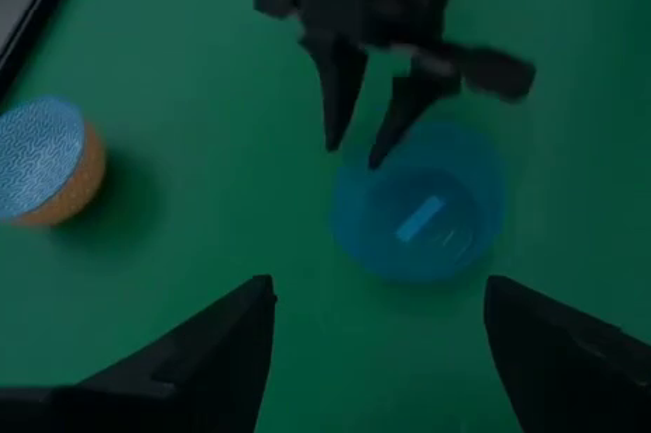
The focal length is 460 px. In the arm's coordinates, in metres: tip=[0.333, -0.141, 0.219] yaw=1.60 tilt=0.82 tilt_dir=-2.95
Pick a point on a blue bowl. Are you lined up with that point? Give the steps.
Blue bowl: at (415, 217)
Spot straight below the gripper: (420, 394)
Offset right in the picture: about 0.006 m
Offset up in the picture: about 0.132 m
Picture right, in the arm's axes = (cos(yaw), sin(yaw)) = (cos(1.60), sin(1.60)) = (-0.029, 1.000)
Picture up, in the arm's axes = (-sin(yaw), cos(yaw)) = (-1.000, -0.029)
Move = offset right * picture right + offset up * picture up = 0.006 * (-0.029, 1.000) + 0.132 * (-1.000, -0.029) = (-0.132, 0.002) m
Goal = tip + move = (0.333, -0.141) + (-0.132, 0.002) = (0.201, -0.139) m
Length of the move = sqrt((-0.132)^2 + 0.002^2) = 0.132 m
Lined up (within 0.02 m)? 0.132 >= 0.02, so no
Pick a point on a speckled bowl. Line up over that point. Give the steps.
Speckled bowl: at (35, 168)
Spot straight below the gripper: (420, 394)
Offset right in the picture: about -0.316 m
Offset up in the picture: about 0.183 m
Picture right, in the arm's axes = (cos(yaw), sin(yaw)) = (cos(1.60), sin(1.60)) = (-0.029, 1.000)
Picture up, in the arm's axes = (-sin(yaw), cos(yaw)) = (-1.000, -0.029)
Move = offset right * picture right + offset up * picture up = -0.316 * (-0.029, 1.000) + 0.183 * (-1.000, -0.029) = (-0.174, -0.321) m
Goal = tip + move = (0.333, -0.141) + (-0.174, -0.321) = (0.159, -0.462) m
Length of the move = sqrt((-0.174)^2 + (-0.321)^2) = 0.365 m
Lined up before the move (within 0.02 m)? 0.365 >= 0.02, so no
